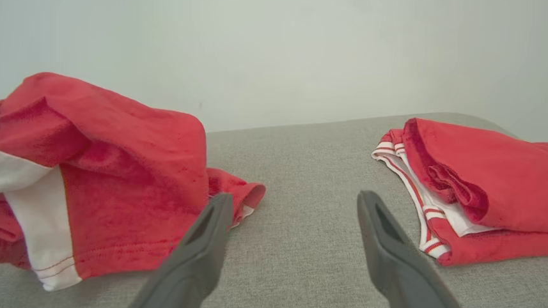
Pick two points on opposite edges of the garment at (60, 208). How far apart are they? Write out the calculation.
Actual span ~ 14.3 cm
Endpoints: (7, 262), (161, 110)
Span in the image = sqrt((161 - 7)**2 + (262 - 110)**2) = 216 px
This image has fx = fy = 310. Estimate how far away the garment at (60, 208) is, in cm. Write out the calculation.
Depth = focal length * actual span / span in the image = 310 * 14.3 / 216 = 20.5 cm
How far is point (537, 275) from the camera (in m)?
0.223
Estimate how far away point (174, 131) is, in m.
0.234
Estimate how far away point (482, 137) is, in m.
0.311
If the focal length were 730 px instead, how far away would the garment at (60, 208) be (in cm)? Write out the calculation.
Depth = focal length * actual span / span in the image = 730 * 14.3 / 216 = 48.3 cm
